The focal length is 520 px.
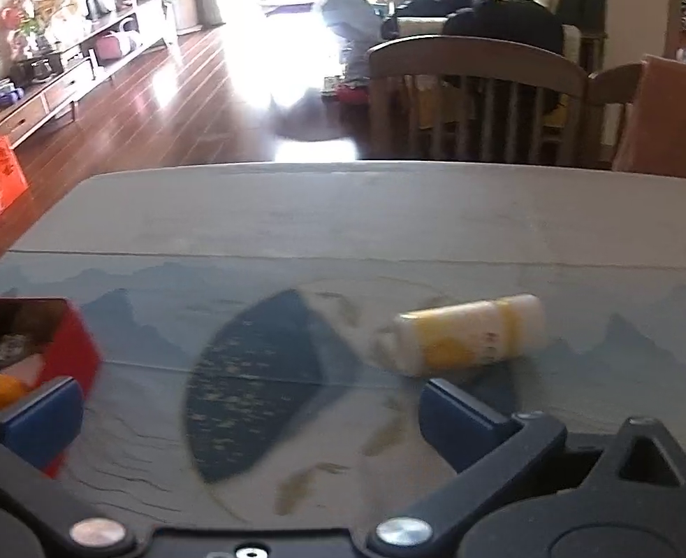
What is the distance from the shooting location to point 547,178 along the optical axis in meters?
0.561

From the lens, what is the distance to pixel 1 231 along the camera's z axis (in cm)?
192.0

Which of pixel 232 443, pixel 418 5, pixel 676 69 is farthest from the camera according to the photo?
pixel 418 5

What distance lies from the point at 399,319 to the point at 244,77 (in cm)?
320.8

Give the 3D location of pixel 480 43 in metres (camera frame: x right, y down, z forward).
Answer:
(0.280, -0.442, 0.907)

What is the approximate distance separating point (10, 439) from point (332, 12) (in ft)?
8.068

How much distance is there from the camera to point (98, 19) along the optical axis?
10.396ft

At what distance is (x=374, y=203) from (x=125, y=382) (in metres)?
0.306

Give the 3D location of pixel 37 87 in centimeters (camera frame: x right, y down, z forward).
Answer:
(-169.4, -109.3, 243.4)

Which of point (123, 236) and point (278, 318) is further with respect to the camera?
point (123, 236)

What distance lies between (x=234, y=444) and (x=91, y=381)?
135mm

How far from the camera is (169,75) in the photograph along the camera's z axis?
11.227ft

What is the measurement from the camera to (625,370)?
13.99 inches

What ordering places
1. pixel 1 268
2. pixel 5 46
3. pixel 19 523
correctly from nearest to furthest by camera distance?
pixel 19 523 → pixel 1 268 → pixel 5 46

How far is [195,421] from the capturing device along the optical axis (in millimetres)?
345

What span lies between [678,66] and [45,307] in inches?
41.93

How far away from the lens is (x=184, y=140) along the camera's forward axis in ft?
8.243

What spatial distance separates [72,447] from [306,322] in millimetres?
206

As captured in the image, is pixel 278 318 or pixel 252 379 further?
pixel 278 318

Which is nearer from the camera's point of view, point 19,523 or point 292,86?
point 19,523

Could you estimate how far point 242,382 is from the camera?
1.220ft

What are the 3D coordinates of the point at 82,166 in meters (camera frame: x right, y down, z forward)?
(-1.318, -0.580, 2.378)

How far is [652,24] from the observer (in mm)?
1622
